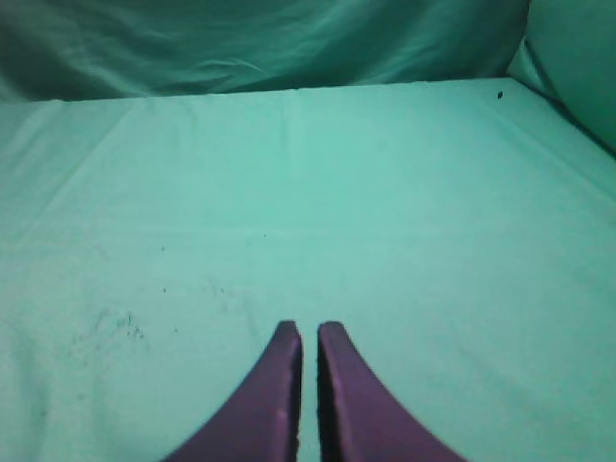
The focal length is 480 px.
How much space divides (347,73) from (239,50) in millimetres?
162

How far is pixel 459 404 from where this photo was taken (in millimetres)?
268

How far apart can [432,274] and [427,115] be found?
0.289 metres

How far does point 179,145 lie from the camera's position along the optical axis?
56.1cm

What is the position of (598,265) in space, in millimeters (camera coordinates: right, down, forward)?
(209, 24, 348)

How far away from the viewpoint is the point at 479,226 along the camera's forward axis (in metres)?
0.396

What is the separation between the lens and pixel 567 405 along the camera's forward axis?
10.35 inches

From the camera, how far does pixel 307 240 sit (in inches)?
15.58

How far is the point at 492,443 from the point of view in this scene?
24.9 centimetres

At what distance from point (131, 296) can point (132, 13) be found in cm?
48.1

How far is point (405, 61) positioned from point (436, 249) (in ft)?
1.329

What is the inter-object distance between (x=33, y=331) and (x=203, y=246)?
13.3 centimetres

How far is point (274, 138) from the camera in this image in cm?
55.9

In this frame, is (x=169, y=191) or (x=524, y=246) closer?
(x=524, y=246)

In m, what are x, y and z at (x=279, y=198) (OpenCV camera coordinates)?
(-0.027, -0.031, 0.451)

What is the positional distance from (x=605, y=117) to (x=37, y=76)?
0.764m

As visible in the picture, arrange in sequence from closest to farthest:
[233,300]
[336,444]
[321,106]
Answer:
[336,444], [233,300], [321,106]

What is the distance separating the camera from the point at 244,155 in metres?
0.528

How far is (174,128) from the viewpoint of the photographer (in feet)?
1.971

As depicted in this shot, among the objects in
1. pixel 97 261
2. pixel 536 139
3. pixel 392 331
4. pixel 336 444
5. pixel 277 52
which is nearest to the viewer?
pixel 336 444

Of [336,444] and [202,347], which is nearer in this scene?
[336,444]

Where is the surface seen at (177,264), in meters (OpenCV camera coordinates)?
(-0.104, 0.026, 0.385)

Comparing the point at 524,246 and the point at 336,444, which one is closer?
the point at 336,444
